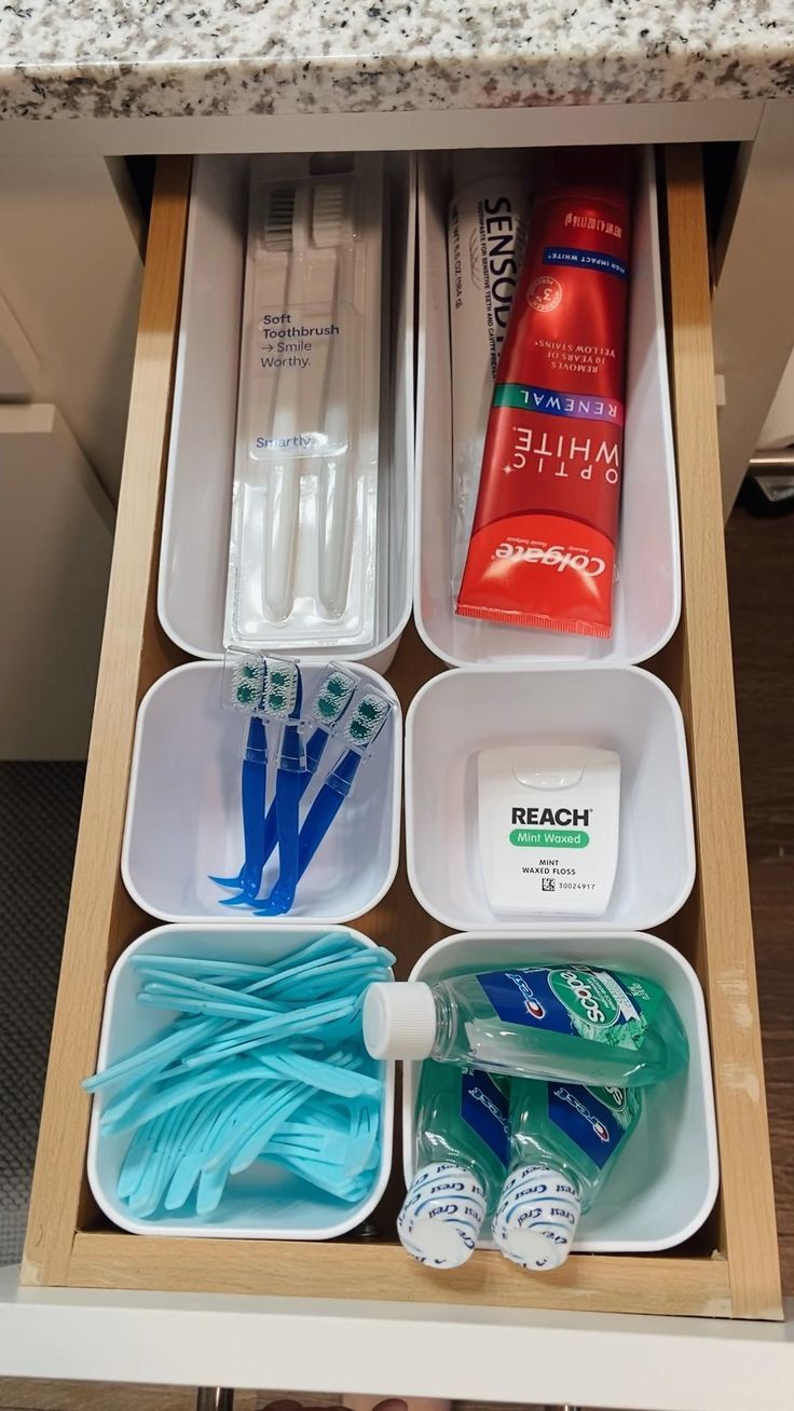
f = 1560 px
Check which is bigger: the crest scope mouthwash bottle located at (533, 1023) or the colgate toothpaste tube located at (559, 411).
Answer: the colgate toothpaste tube
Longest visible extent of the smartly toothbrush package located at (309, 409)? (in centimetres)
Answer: roughly 19.1 cm
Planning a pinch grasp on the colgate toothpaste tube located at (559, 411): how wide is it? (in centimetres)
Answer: roughly 5.0 cm
